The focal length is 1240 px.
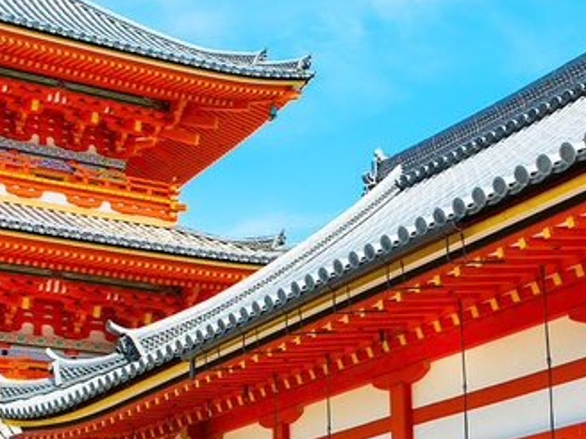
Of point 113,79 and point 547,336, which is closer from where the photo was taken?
point 547,336

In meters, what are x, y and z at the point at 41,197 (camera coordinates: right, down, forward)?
(-4.04, -0.36, 20.30)

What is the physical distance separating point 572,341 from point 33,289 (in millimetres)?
12054

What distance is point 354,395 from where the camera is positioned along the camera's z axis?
35.9 feet

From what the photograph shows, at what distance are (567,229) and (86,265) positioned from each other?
1262 centimetres

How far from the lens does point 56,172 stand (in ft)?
68.2

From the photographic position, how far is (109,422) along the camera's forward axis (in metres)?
12.5

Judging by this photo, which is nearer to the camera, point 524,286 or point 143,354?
point 524,286

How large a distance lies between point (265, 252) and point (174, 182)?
10.4ft

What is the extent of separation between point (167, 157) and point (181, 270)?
447 cm

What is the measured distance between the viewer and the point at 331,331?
966cm

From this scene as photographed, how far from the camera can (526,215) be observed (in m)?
7.35

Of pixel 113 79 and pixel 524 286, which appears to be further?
pixel 113 79

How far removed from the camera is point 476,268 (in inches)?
324

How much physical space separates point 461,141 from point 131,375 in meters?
5.66

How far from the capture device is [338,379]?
10981mm

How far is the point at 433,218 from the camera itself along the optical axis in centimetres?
788

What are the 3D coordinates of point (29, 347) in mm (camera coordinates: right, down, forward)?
(-3996, 1946, 19113)

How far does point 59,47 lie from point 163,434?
27.6 ft

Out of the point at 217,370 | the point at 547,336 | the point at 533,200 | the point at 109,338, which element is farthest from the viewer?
the point at 109,338

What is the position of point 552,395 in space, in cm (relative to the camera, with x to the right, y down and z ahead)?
(186, 126, 874)

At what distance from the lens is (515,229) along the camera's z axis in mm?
7509

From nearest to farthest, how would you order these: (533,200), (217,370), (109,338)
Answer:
(533,200), (217,370), (109,338)
